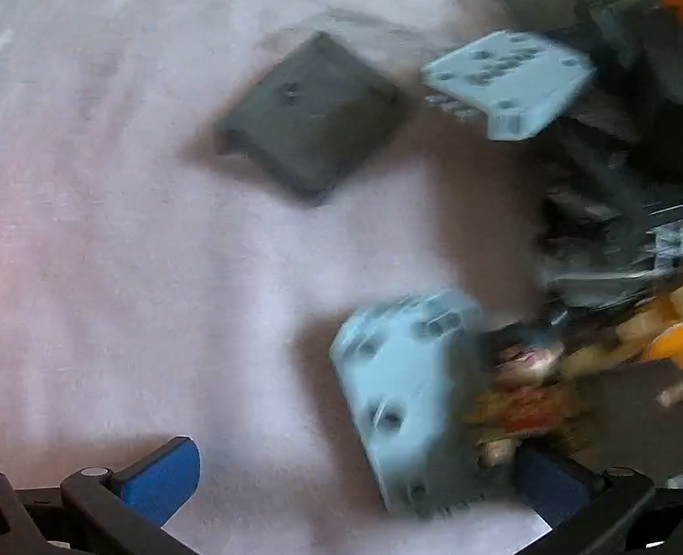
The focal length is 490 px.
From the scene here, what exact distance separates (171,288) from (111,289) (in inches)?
1.05

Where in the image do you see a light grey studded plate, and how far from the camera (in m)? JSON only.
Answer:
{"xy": [405, 393], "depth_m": 0.143}

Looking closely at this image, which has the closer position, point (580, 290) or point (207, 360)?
point (580, 290)

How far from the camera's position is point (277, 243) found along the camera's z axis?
17.3cm

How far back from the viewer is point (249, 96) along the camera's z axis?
177mm

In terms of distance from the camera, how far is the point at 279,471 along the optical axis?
14.5 centimetres

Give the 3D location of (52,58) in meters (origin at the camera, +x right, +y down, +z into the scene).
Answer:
(-0.174, -0.136, 0.238)

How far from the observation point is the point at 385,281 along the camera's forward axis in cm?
16.4

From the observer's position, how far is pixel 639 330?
0.429 ft

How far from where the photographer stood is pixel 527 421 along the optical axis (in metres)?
0.131

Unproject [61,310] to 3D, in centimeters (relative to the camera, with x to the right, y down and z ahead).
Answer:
(-11.2, 1.1, 17.4)

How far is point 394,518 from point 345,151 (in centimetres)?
12.9

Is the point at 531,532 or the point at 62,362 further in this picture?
the point at 62,362

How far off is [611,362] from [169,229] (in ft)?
0.530

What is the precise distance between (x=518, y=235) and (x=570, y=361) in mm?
49

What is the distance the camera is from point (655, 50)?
135mm

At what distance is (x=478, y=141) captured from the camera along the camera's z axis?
0.181 metres

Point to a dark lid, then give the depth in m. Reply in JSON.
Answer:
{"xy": [310, 117], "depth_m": 0.180}

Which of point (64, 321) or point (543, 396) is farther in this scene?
point (64, 321)
